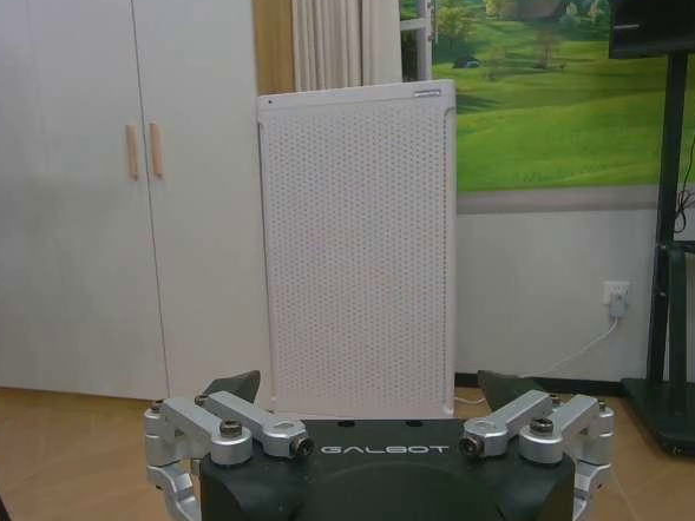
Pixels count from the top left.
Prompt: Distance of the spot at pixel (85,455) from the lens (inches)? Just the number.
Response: 55

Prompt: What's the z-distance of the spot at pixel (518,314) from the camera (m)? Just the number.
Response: 1.77

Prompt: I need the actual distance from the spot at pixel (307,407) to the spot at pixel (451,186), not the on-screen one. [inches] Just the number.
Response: 31

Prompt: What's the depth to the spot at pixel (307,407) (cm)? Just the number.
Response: 143

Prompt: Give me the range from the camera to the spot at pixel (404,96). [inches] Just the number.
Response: 49

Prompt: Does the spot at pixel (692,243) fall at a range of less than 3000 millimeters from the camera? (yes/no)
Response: yes

